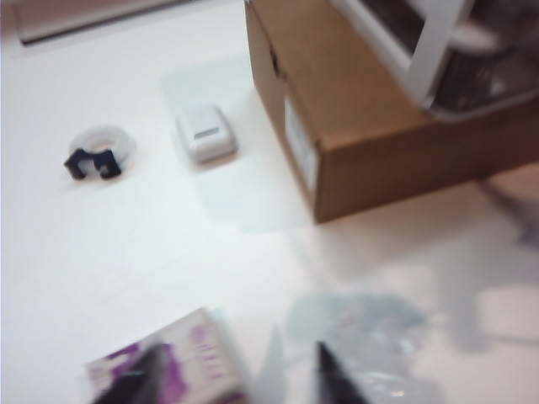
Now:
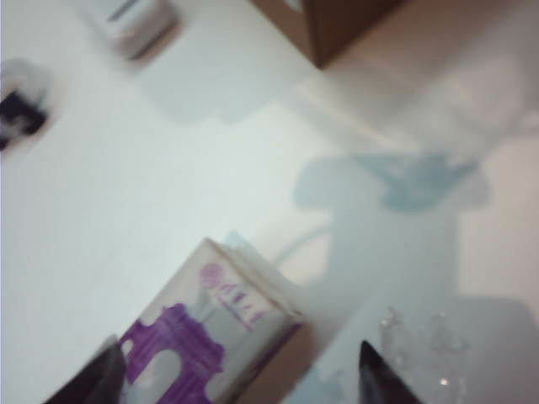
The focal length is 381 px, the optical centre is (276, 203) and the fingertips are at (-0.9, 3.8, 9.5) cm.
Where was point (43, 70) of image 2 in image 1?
[131, 140]
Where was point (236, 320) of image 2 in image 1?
[203, 371]
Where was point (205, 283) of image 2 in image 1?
[192, 338]
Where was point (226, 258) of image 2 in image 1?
[211, 327]
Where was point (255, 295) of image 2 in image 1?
[224, 360]
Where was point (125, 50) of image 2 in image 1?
[195, 157]
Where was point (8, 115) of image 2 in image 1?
[99, 163]
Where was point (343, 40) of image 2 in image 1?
[336, 214]
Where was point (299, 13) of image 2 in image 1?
[311, 189]
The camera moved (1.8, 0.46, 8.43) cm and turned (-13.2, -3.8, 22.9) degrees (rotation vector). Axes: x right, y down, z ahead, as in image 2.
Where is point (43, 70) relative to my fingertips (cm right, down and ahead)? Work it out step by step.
Same point in image 1: (131, 140)
Lens distortion: small
Corrected for the turn = (131, 140) rotated by (13.2, 3.8, -22.9) degrees = (122, 110)
Disparity in x = 122 - 43 = 79 px
Pixels from centre = 122 - 276 = -154 px
Depth = (focal length * move right - pixels from centre * move ahead) / disparity = (381 * 1.8 - (-154) * 8.43) / 79 = (685.8 - (-1298.22)) / 79 = 1984.02 / 79 = 25.1 cm
Right of the camera = (x - centre x) * depth / focal length = (43 - 276) * 25.1 / 381 = -15.3 cm
Down from the camera = (y - centre y) * depth / focal length = (70 - 203) * 25.1 / 381 = -8.8 cm
Offset = (right, down, depth) - fingertips = (-15.3, -8.8, 25.1) - (-0.9, 3.8, 9.5) = (-14.4, -12.6, 15.6) cm
Would closing now pinch that exact spot? no
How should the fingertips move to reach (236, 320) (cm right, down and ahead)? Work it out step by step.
Same point in image 1: (203, 371)
Lens distortion: small
Corrected for the turn = (203, 371) rotated by (13.2, 3.8, -22.9) degrees = (282, 285)
Disparity in x = 282 - 236 = 46 px
Pixels from centre = 282 - 276 = 6 px
Depth = (focal length * move right - pixels from centre * move ahead) / disparity = (381 * 1.8 - 6 * 8.43) / 46 = (685.8 - 50.58) / 46 = 635.22 / 46 = 13.8 cm
Right of the camera = (x - centre x) * depth / focal length = (236 - 276) * 13.8 / 381 = -1.4 cm
Down from the camera = (y - centre y) * depth / focal length = (320 - 203) * 13.8 / 381 = 4.2 cm
Offset = (right, down, depth) - fingertips = (-1.4, 4.2, 13.8) - (-0.9, 3.8, 9.5) = (-0.5, 0.4, 4.3) cm
Would closing now pinch that exact spot? no
